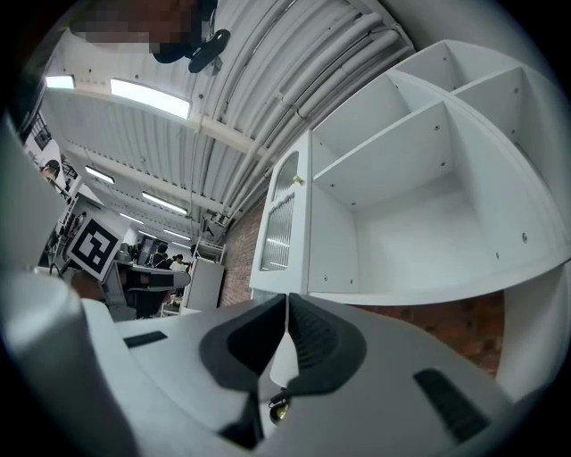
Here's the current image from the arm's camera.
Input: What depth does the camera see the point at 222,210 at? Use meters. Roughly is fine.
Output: 2.56m
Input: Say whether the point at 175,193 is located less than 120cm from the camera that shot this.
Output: No
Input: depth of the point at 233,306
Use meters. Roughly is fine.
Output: 0.08m
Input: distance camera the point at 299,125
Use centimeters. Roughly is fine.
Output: 105cm
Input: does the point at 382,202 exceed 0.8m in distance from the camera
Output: No
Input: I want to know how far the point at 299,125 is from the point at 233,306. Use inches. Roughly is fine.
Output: 54in
